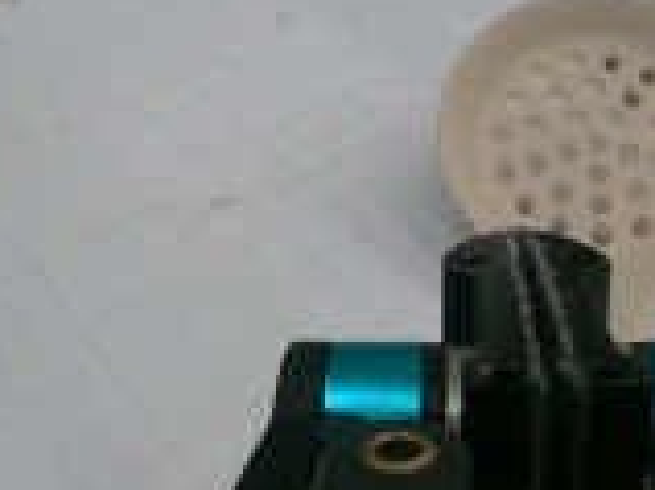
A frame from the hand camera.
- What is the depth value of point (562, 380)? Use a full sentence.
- Point (562, 380) is at a depth of 0.074 m.
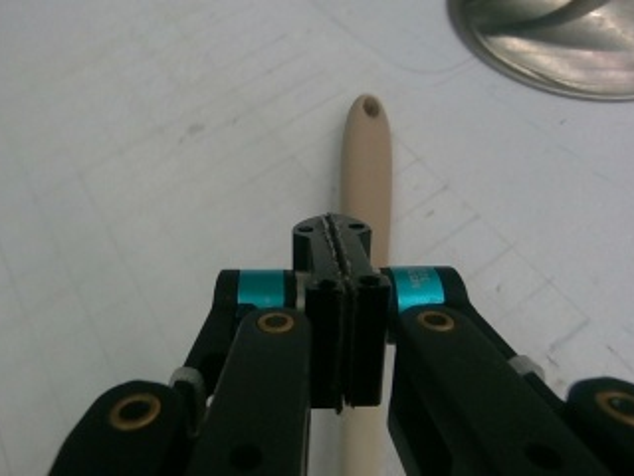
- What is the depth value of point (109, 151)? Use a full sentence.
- Point (109, 151) is at a depth of 0.219 m.
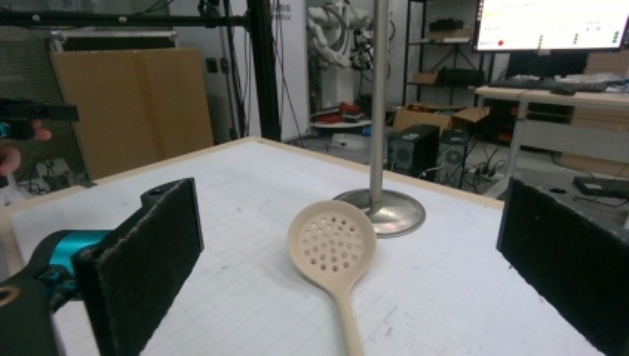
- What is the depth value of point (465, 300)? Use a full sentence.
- Point (465, 300) is at a depth of 0.316 m.
